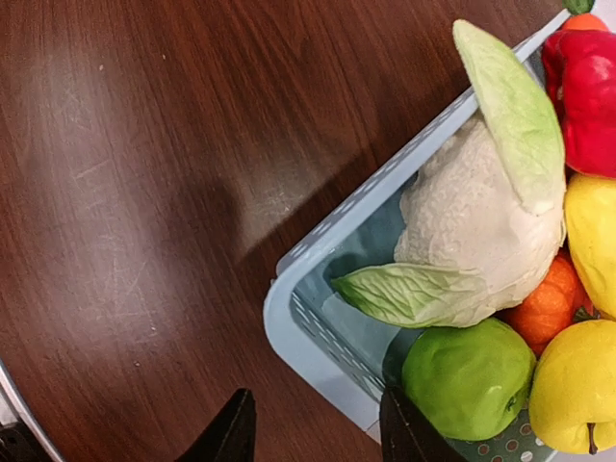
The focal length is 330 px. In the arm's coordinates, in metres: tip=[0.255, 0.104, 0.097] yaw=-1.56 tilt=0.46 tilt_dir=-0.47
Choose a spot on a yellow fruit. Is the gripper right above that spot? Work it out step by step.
Yellow fruit: pixel (574, 387)
Where the gripper would land: (314, 396)
Offset right in the picture: about 0.129 m
Offset up in the picture: about -0.026 m (measured in the arm's xy plane; from this camera angle, the point appears above the landing spot)
Picture right, in the arm's axes = (cos(yaw), sin(yaw)) = (cos(-1.56), sin(-1.56)) = (0.011, -1.000)
Picture up, in the arm's axes = (-sin(yaw), cos(yaw)) = (1.000, 0.011)
Move = offset right * picture right + offset up * picture up = 0.129 * (0.011, -1.000) + (-0.026) * (1.000, 0.011) = (-0.025, -0.129) m
New position = tip + move = (0.255, 0.104) + (-0.025, -0.129) = (0.230, -0.025) m
Distance to move = sqrt((-0.025)^2 + (-0.129)^2) = 0.131 m
Lined up (within 0.02 m)? 0.131 >= 0.02, so no
